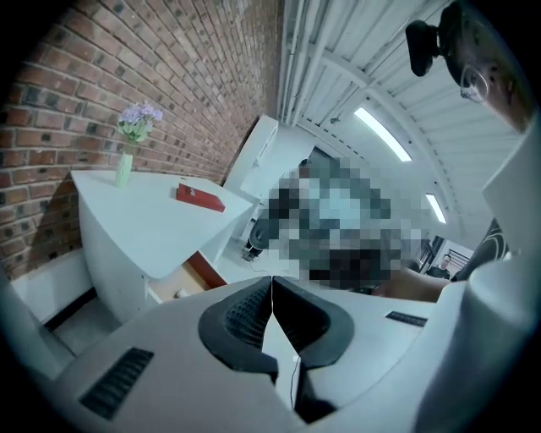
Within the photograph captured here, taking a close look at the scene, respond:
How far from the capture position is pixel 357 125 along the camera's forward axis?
1.972 metres

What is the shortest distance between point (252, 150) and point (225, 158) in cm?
44.2

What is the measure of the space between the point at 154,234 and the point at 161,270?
0.133 metres

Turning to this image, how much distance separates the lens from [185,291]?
1.450ft

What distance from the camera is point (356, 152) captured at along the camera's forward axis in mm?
2870

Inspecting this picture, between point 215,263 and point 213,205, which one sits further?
point 215,263

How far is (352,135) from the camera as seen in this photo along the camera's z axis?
2.382 m

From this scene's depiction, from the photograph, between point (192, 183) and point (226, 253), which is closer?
point (192, 183)

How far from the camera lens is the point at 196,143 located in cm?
92.2

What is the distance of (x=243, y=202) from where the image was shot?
1269mm

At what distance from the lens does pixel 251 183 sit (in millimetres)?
2819

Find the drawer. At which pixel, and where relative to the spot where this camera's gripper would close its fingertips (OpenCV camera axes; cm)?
(188, 276), offset (-39.7, 23.9, 39.7)

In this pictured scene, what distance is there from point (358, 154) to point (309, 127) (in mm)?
1528

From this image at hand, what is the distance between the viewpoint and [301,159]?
2986 mm

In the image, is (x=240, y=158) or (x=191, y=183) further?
(x=240, y=158)

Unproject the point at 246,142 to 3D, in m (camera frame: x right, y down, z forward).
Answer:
(-0.365, -1.110, 1.772)

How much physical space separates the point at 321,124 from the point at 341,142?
0.734 m

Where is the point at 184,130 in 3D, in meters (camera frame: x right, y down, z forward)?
(-0.615, -0.608, 0.714)
